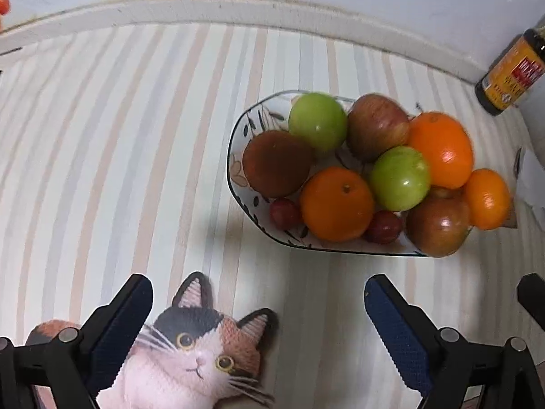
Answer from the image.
<question>Set the gripper width for the small red round fruit at pixel (286, 215): how wide is it? Roughly is fine.</question>
<answer>Roughly 24 mm.</answer>
<question>Which is nearer to the camera, would you say: the patterned bowl at pixel (268, 115) or the small red round fruit at pixel (286, 215)?</question>
<answer>The small red round fruit.</answer>
